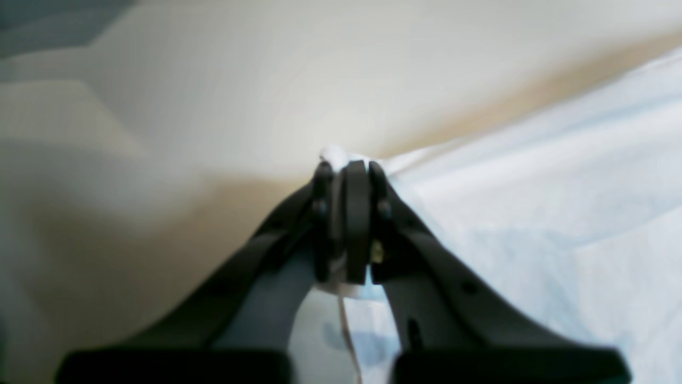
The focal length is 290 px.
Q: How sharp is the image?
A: Rather soft and blurry.
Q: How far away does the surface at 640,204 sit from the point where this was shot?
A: 5.8 inches.
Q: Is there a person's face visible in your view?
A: No, there is no face in view.
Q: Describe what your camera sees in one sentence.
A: Black gripper fingers are pinching a piece of white or pale blue fabric, which stretches off to the right in front of a plain, pale background.
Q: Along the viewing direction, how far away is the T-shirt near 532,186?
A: 6.1 inches.
